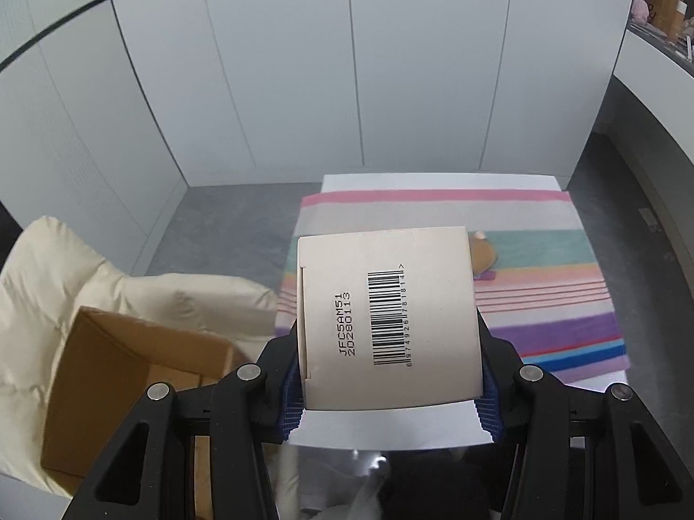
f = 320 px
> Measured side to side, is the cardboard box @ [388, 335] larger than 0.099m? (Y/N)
N.
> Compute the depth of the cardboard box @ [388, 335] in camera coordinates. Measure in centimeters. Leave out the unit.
8.6
